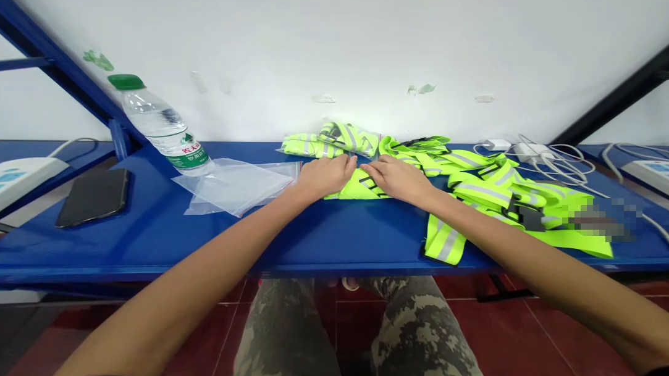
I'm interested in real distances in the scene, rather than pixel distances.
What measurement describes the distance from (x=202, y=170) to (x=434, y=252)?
443mm

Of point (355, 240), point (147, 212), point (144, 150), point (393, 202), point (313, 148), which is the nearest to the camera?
point (355, 240)

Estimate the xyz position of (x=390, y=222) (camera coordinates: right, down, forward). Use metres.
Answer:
(0.093, 0.073, 0.328)

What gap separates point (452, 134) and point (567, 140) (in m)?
0.321

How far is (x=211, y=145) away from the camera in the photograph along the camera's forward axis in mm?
522

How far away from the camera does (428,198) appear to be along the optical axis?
27.5 cm

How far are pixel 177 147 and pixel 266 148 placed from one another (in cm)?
19.9

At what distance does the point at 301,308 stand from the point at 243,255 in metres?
0.339

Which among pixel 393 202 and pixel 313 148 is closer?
pixel 393 202

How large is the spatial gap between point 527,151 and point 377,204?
43.3cm

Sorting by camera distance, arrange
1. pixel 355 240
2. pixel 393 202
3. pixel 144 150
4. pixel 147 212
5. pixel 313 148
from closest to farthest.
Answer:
pixel 355 240 < pixel 393 202 < pixel 313 148 < pixel 144 150 < pixel 147 212

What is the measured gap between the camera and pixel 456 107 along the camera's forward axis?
521mm

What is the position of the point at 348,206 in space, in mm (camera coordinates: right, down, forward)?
(27, 42, 362)

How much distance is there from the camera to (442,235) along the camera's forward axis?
0.945 feet

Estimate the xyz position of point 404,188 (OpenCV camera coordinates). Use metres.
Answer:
(0.106, 0.000, 0.290)

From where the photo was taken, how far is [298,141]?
43.7cm

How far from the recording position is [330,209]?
361mm

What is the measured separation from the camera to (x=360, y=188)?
13.22 inches

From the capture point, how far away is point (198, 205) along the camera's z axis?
13.67 inches

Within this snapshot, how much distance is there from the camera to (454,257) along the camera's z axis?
258 millimetres

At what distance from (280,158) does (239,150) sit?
0.396ft

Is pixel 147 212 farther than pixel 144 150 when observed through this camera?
Yes
